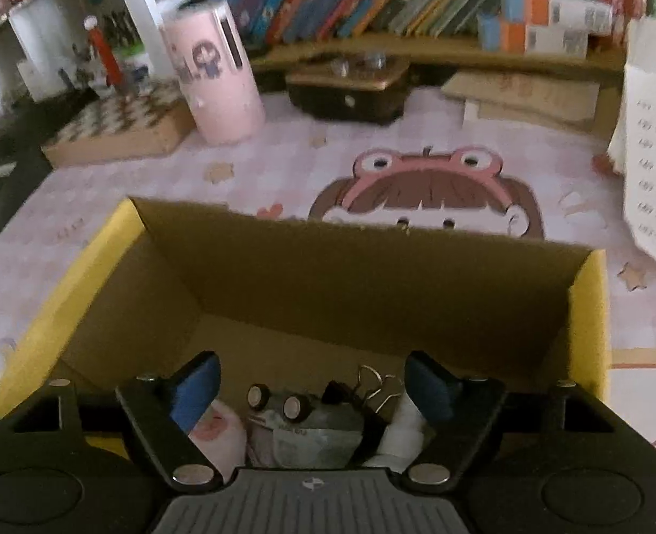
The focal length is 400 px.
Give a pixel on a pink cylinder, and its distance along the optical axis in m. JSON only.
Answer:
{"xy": [218, 78], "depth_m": 0.398}

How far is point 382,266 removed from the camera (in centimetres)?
18.0

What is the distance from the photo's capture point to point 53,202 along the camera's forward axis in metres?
0.49

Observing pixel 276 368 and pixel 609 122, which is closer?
pixel 276 368

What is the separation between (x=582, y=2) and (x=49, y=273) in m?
0.73

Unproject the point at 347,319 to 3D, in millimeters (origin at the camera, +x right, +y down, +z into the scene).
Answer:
(11, 30, 230)

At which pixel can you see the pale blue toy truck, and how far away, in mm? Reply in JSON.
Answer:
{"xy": [304, 416], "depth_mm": 177}

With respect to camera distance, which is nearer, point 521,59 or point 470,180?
point 470,180

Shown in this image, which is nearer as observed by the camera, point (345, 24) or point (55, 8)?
point (345, 24)

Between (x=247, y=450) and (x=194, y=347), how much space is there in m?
0.11

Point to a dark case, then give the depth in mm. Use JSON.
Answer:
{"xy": [347, 88], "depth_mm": 402}

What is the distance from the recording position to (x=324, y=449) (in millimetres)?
176

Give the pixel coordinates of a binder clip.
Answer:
(371, 425)

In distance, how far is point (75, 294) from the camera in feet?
0.60

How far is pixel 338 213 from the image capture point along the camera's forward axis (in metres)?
0.35

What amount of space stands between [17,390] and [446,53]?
0.55 meters

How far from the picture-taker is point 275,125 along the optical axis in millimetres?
467

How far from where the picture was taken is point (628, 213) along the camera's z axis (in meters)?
0.26

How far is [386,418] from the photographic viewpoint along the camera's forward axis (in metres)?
0.22

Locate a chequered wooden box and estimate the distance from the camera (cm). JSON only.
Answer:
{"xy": [122, 131], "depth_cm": 46.7}

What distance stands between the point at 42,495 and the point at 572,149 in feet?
1.49

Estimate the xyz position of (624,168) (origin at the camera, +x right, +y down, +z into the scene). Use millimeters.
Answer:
(264, -85, 275)
